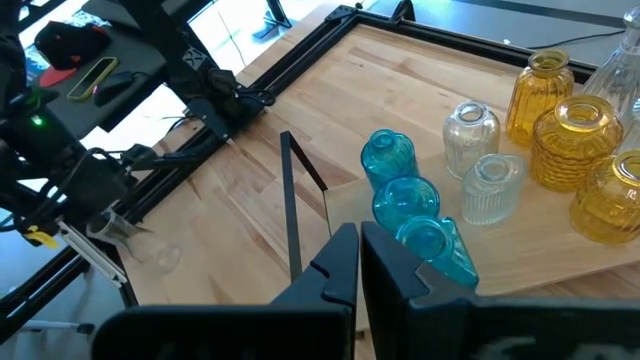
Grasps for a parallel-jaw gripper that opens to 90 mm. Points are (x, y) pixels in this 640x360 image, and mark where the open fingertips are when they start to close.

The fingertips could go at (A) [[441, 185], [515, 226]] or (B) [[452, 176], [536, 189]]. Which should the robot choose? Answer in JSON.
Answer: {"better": "B", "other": "slips"}

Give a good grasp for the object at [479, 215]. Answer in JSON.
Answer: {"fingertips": [[460, 199], [529, 170]]}

